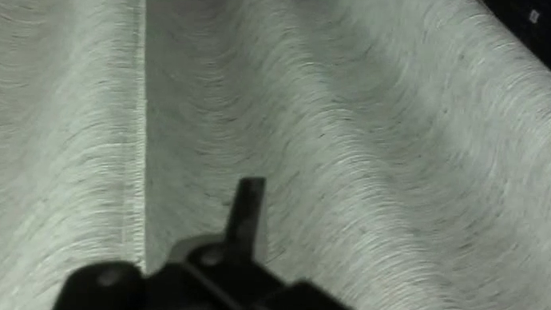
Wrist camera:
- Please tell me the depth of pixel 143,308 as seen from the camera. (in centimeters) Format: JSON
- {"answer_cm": 11.2}
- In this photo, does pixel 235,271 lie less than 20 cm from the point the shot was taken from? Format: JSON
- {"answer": true}
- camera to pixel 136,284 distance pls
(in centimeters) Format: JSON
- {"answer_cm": 11.2}
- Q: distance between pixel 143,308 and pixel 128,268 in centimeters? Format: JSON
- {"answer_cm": 0.8}
